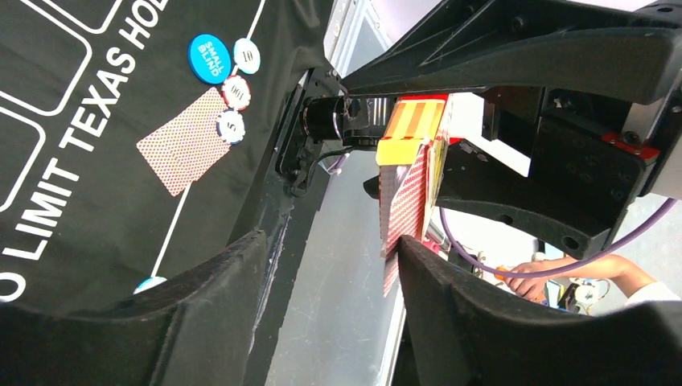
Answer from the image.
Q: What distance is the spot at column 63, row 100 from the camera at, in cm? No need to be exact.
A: 27
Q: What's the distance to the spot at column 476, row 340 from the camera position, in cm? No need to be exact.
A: 6
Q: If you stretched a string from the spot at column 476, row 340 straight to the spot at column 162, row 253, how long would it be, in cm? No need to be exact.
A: 34
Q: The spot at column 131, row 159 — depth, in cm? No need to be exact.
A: 31
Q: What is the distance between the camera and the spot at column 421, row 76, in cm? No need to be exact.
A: 15
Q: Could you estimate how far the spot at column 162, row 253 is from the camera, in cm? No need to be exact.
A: 34
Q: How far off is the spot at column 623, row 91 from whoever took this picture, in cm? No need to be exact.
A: 11
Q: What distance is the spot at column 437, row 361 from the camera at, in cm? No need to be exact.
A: 8
